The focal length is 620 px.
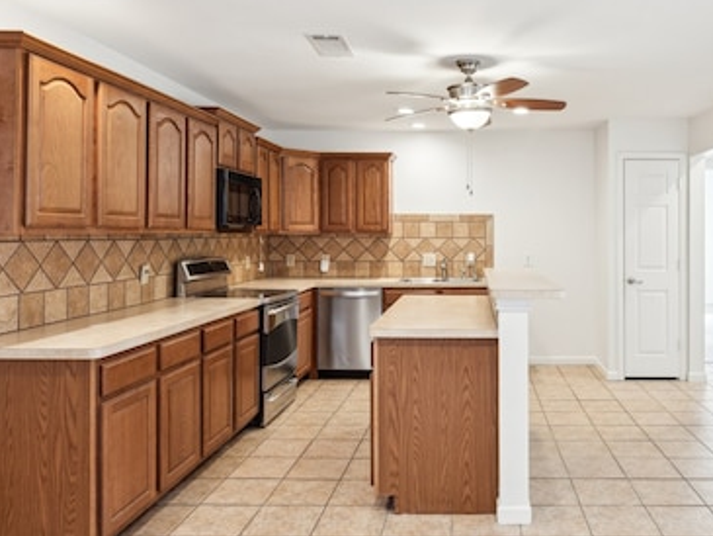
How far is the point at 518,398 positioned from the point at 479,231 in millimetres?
3620

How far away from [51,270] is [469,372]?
2.15 meters

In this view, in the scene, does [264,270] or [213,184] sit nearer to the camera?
[213,184]

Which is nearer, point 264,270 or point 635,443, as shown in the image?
point 635,443

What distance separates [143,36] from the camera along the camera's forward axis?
11.8 ft

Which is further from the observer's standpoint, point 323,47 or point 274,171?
point 274,171

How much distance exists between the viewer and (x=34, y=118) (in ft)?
9.00

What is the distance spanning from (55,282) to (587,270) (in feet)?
15.5

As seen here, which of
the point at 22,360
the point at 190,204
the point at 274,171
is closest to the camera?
the point at 22,360

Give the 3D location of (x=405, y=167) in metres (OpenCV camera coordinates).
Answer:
(0.52, -1.04, 6.45)

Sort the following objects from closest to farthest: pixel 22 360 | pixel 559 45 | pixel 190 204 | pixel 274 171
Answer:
pixel 22 360 → pixel 559 45 → pixel 190 204 → pixel 274 171

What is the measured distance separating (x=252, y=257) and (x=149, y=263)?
1.93m

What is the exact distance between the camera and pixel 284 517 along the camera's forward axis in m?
3.08

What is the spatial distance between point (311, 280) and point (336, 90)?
7.05 ft

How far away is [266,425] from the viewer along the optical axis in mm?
4564

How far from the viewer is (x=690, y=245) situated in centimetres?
538

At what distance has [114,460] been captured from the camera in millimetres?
2761

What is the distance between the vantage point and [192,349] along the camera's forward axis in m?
3.47

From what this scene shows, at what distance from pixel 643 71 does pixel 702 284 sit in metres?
2.47

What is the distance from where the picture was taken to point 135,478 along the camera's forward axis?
2.93m

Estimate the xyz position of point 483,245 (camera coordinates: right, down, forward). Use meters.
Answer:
(1.32, -0.23, 6.33)

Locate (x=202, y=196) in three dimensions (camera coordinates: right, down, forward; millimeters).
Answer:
(-984, -466, 4272)

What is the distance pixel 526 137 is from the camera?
6185 mm
